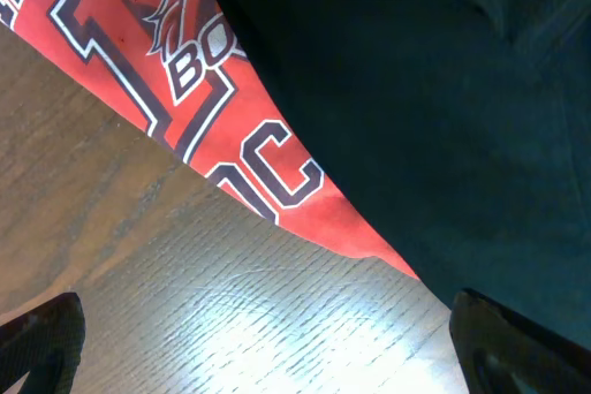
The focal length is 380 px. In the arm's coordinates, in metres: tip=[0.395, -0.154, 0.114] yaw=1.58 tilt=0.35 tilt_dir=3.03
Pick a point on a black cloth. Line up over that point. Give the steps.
Black cloth: pixel (449, 83)
Where the gripper would land: (255, 227)
Offset right in the picture ≈ 0.104 m
Offset up in the picture ≈ 0.081 m
Picture right, in the arm's axes = (cos(yaw), sin(yaw)) = (cos(1.58), sin(1.58)) = (-0.009, 1.000)
Picture up, in the arm's axes = (-sin(yaw), cos(yaw)) = (-1.000, -0.009)
Move = offset right × picture right + offset up × picture up = 0.104 × (-0.009, 1.000) + 0.081 × (-1.000, -0.009) = (-0.082, 0.103) m
New position = tip + move = (0.395, -0.154) + (-0.082, 0.103) = (0.313, -0.051) m
Length of the move = √((-0.082)² + 0.103²) = 0.132 m
Lined up before the move (within 0.02 m)? 0.132 ≥ 0.02, so no
